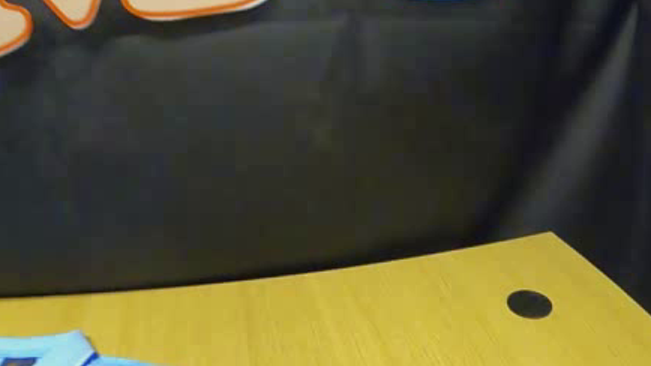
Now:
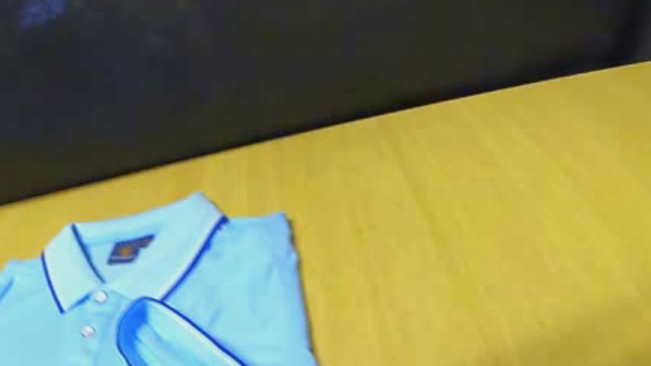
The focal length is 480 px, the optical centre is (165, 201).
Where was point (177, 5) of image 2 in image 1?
[88, 167]
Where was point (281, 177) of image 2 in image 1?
[148, 326]
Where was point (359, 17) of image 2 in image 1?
[239, 197]
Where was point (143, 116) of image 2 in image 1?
[42, 251]
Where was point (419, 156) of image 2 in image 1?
[262, 321]
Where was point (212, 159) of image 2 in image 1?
[95, 299]
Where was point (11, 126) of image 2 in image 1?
out of view
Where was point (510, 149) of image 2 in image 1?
[342, 323]
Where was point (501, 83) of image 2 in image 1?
[358, 256]
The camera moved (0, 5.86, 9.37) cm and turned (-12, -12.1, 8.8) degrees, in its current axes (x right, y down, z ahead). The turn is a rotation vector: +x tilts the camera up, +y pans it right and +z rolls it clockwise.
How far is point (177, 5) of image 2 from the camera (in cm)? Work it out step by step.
Same point in image 1: (88, 167)
Lens distortion: too large to triangulate
Depth by eye: about 39.6 cm
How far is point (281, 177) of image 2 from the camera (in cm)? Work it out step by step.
Same point in image 1: (148, 326)
Lens distortion: too large to triangulate
Depth by eye: about 40.5 cm
